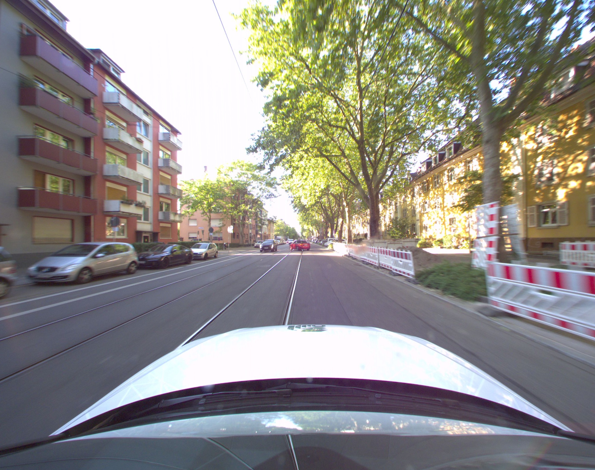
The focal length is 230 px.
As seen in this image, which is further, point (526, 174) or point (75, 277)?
point (526, 174)

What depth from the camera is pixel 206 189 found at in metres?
37.6

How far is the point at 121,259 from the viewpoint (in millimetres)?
11103

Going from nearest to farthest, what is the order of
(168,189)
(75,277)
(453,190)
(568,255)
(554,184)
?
(75,277) < (568,255) < (554,184) < (168,189) < (453,190)

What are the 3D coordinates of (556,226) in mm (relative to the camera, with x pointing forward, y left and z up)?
(15501, -17789, 580)

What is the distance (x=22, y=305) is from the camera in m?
5.93

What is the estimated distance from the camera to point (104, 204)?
18.0 m

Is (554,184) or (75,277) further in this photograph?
(554,184)

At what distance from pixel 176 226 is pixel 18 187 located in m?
15.2

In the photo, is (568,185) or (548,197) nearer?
(568,185)

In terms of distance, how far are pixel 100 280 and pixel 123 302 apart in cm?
546

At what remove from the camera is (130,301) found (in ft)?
19.6

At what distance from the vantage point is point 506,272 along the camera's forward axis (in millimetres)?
4317

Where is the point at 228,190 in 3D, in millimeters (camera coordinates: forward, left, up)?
(49311, 14444, 9267)

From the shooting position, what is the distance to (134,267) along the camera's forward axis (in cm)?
1205

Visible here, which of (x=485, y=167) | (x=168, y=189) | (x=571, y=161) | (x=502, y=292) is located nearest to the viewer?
(x=502, y=292)

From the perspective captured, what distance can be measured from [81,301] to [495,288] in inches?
382

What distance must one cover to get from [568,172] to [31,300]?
26.9m

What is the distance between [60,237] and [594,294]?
2320cm

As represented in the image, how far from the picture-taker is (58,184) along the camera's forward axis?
51.0 feet

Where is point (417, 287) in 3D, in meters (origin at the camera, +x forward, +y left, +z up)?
(7.45, -3.92, -1.68)

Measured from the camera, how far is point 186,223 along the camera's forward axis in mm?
49336

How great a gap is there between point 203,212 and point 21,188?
2920cm
